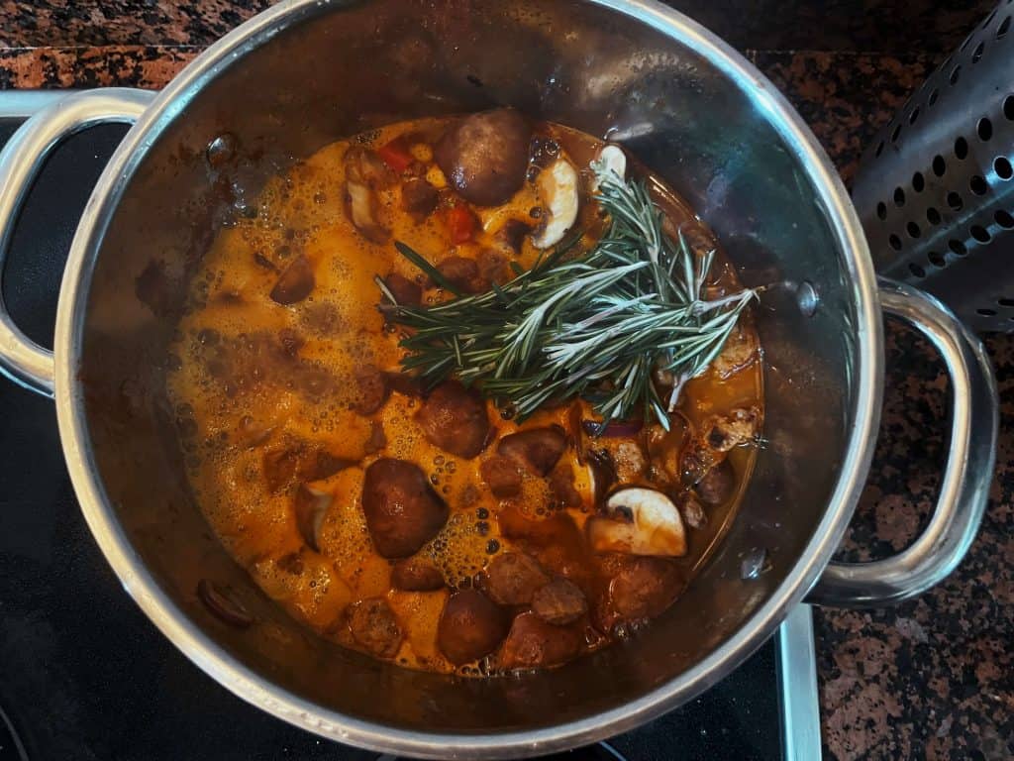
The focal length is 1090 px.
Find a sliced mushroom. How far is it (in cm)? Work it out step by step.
Pixel: (638, 524)
Edges: (588, 521), (683, 529)
Apparent size = √((683 − 588)² + (529 − 521)²) = 95 px
Physical size ≈ 3.1 cm
Depth = focal length × physical size ÷ apparent size = 1090 × 3.1 ÷ 95 = 35.6 cm
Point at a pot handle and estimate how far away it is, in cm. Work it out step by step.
Pixel: (957, 470)
Edges: (898, 600), (965, 327)
Apparent size = √((965 − 898)² + (600 − 327)²) = 281 px
Physical size ≈ 7.6 cm
Depth = focal length × physical size ÷ apparent size = 1090 × 7.6 ÷ 281 = 29.5 cm
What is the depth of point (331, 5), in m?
0.313
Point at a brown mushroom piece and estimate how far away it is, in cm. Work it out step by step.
Pixel: (400, 507)
Edges: (386, 458), (414, 554)
Apparent size = √((414 − 386)² + (554 − 458)²) = 100 px
Physical size ≈ 3.2 cm
Depth = focal length × physical size ÷ apparent size = 1090 × 3.2 ÷ 100 = 34.9 cm
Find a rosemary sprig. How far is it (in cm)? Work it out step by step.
Pixel: (581, 318)
Edges: (405, 348), (755, 290)
Apparent size = √((755 − 405)² + (348 − 290)²) = 355 px
Physical size ≈ 11.2 cm
Depth = focal length × physical size ÷ apparent size = 1090 × 11.2 ÷ 355 = 34.4 cm
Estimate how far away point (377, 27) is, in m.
0.333
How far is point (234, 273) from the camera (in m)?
0.367
